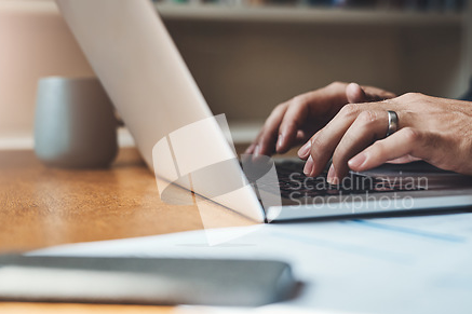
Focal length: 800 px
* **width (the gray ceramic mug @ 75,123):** 8.7 centimeters.
